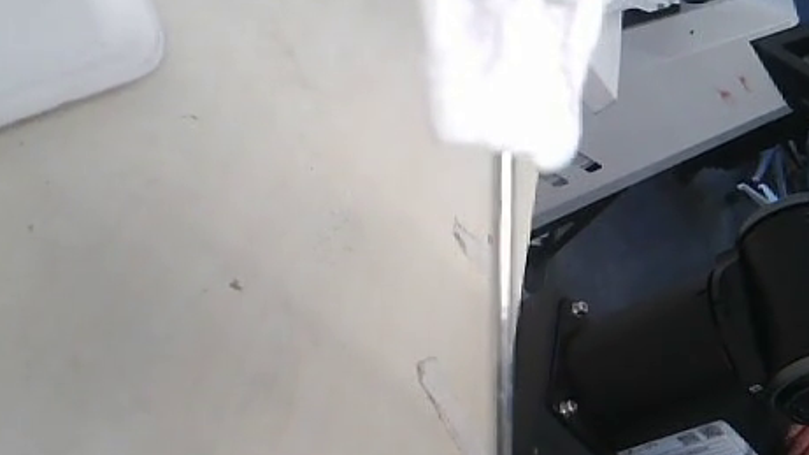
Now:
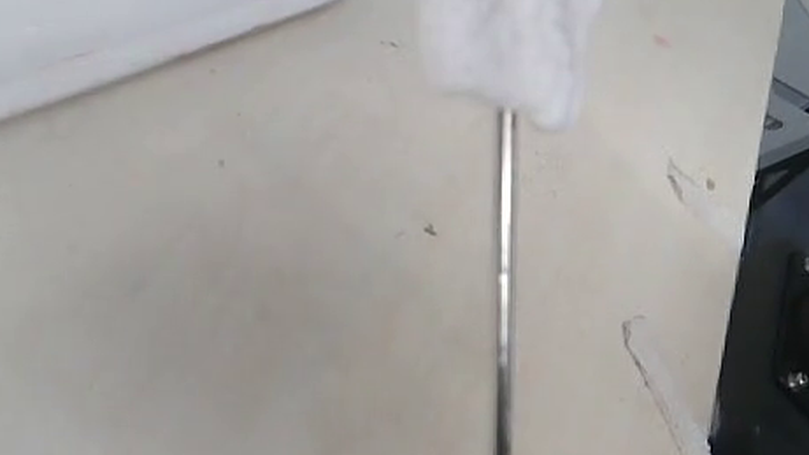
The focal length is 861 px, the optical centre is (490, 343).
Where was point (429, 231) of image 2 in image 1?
[234, 286]
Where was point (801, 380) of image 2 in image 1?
[570, 407]
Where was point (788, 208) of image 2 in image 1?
[577, 255]
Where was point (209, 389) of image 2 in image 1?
[26, 437]
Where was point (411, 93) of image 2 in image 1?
[213, 162]
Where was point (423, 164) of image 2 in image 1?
[227, 225]
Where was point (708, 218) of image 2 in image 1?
[490, 270]
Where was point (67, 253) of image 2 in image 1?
out of view
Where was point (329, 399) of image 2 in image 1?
[143, 442]
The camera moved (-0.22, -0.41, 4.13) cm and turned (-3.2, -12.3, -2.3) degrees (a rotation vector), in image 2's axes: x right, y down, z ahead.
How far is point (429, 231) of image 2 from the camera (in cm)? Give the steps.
Match in image 1: (234, 286)
Lens distortion: small
Corrected for the turn = (234, 286) rotated by (3.2, 12.3, 2.3) degrees = (428, 234)
Parallax in y = 234 - 231 = 3 px, too small to triangulate
Depth ~ 29.1 cm
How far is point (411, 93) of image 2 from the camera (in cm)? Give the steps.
Match in image 1: (213, 162)
Lens distortion: small
Corrected for the turn = (213, 162) rotated by (3.2, 12.3, 2.3) degrees = (412, 113)
Parallax in y = 113 - 93 = 20 px
Pixels from centre = 113 - 343 = -230 px
Depth = (focal length * move down - pixels from centre * move ahead) / parallax = (861 * (-0.41) - (-230) * 4.13) / 20 = (-353.01 - (-949.9)) / 20 = 596.89 / 20 = 29.8 cm
